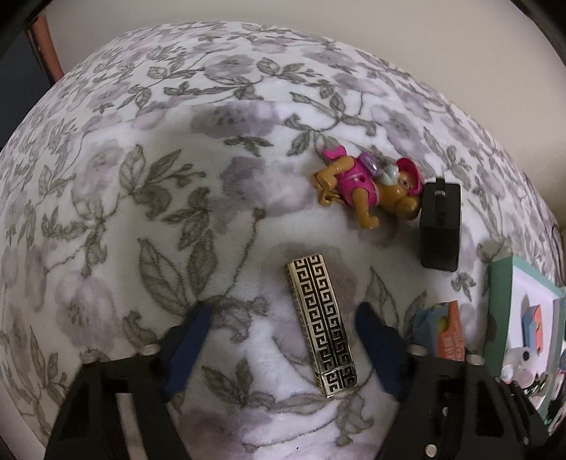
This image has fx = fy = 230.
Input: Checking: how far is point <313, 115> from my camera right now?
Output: 17.9 cm
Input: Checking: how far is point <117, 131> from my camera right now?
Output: 15.4 cm
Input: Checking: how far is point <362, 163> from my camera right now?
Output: 13.0 cm
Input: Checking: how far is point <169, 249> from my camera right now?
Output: 12.7 cm
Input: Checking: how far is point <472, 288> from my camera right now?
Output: 13.8 cm
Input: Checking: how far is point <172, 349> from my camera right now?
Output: 6.7 cm
